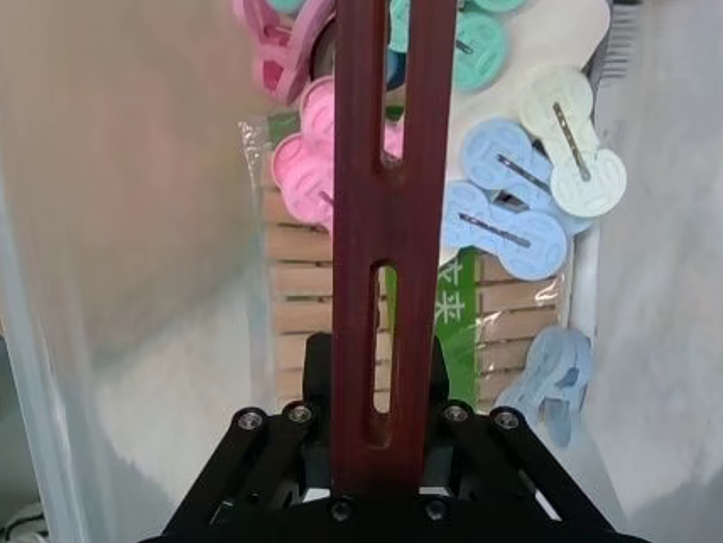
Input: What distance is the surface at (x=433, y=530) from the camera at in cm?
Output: around 11.9 centimetres
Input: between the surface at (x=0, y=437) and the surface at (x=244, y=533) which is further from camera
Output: the surface at (x=0, y=437)
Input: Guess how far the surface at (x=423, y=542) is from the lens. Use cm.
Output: around 11.6 centimetres
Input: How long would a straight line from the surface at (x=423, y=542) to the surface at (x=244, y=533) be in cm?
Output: around 3.2 centimetres
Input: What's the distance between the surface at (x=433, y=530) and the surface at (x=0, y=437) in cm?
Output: around 115.4 centimetres
